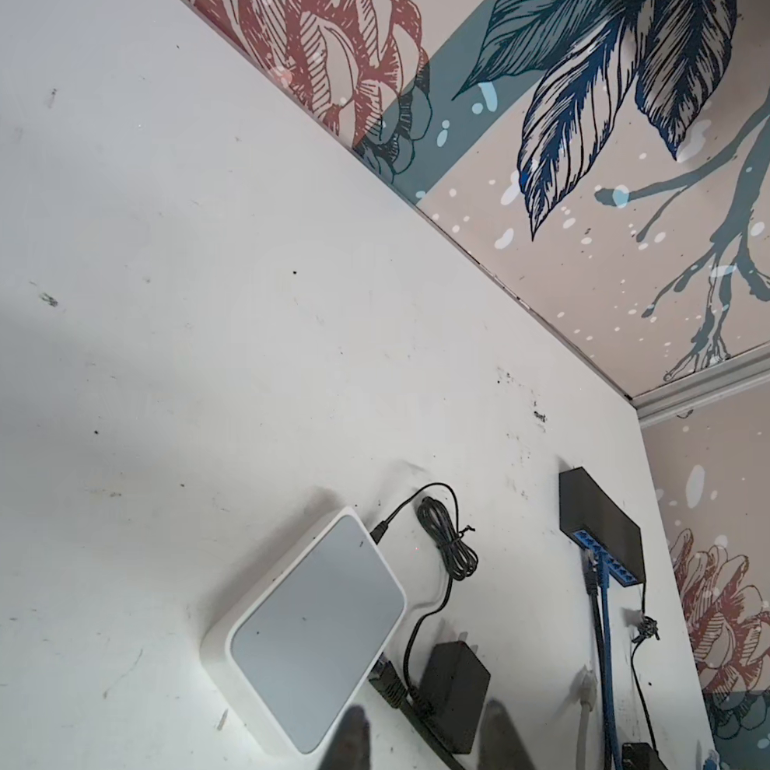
(1) If the white router and the power adapter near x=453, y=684 were packed in a box in reverse order from how the photo shows them, which side would the white router be on, right or left?
Solution: right
(2) Suppose the power adapter stays put and the white router gets nudged away from it. Seen from the camera, does the white router slide right or left?
Solution: left
